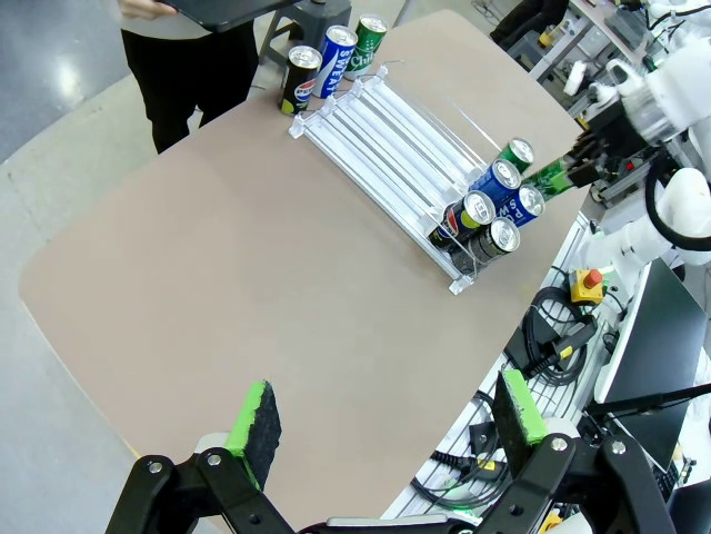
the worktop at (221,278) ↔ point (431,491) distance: 510 mm
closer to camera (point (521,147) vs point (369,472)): point (369,472)
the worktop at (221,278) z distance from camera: 521 mm
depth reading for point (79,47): 1496 mm
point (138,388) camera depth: 442 mm
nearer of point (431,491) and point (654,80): point (654,80)
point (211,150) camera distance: 573 mm
